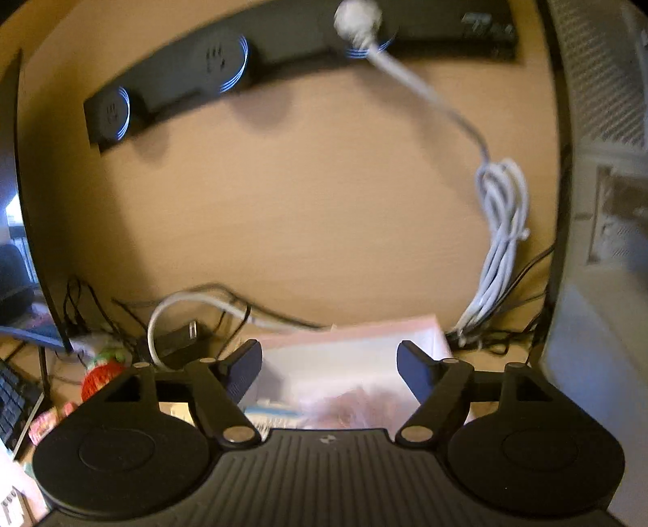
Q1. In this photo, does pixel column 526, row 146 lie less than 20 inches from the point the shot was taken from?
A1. yes

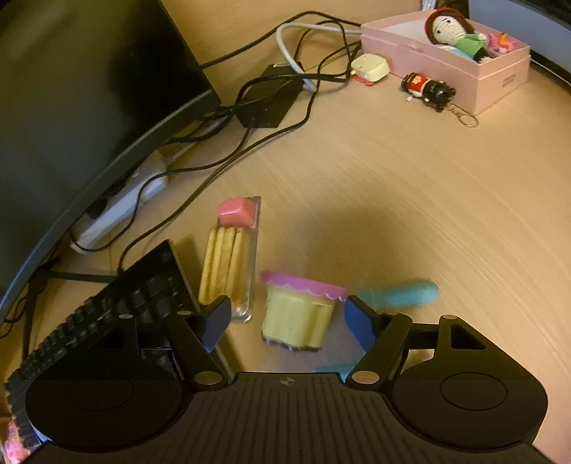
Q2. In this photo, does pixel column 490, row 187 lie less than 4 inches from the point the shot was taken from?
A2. no

